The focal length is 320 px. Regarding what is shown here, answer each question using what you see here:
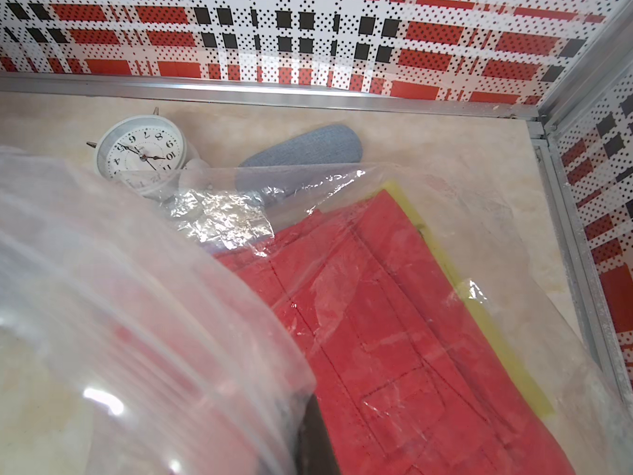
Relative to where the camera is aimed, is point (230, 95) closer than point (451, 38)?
No

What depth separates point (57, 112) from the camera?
1.432 feet

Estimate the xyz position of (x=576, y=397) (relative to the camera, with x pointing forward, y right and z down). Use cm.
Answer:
(34.4, 26.2, 15.2)

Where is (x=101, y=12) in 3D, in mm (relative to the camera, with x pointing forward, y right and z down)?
(400, -290, -281)

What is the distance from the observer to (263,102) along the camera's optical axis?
48.8cm

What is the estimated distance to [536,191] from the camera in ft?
1.472

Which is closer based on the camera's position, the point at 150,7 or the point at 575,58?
the point at 150,7

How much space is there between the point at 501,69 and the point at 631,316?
0.326m

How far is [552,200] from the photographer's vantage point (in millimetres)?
460

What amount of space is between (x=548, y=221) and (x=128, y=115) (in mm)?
589

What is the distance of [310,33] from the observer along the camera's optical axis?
0.433 metres

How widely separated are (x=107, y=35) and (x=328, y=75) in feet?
1.061

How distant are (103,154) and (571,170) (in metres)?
0.613

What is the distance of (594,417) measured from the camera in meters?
0.339

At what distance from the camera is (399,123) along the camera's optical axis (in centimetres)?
47.7

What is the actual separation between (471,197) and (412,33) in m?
0.214

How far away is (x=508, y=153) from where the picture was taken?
1.547 ft

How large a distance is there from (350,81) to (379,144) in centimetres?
10.9

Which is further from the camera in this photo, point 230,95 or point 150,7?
point 230,95

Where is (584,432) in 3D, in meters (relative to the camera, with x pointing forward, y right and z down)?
(0.331, 0.259, 0.178)

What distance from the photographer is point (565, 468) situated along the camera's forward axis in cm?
23.3
